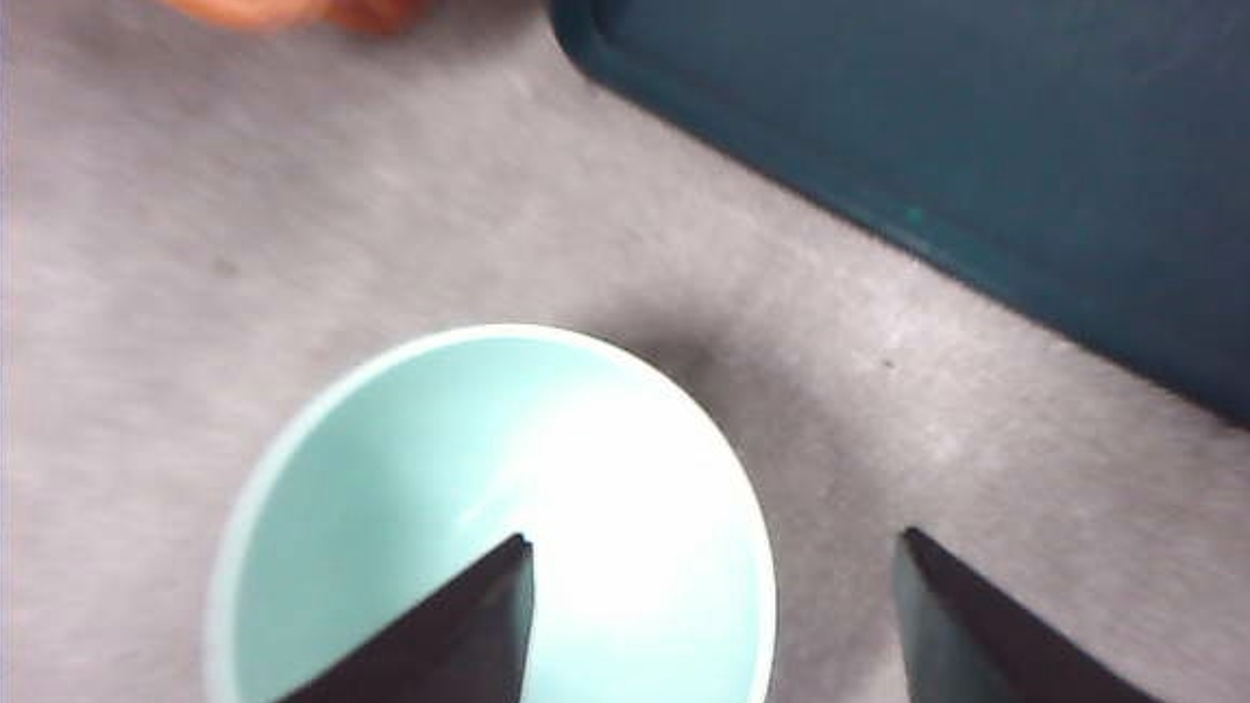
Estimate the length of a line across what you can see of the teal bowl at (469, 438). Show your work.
Physical size ≈ 12.4 cm
Edge pixels: (259, 462), (762, 701)
Size in pixels = √((762 − 259)² + (701 − 462)²) = 557 px
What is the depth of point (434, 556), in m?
0.254
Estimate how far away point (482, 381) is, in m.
0.234
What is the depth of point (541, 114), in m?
0.289
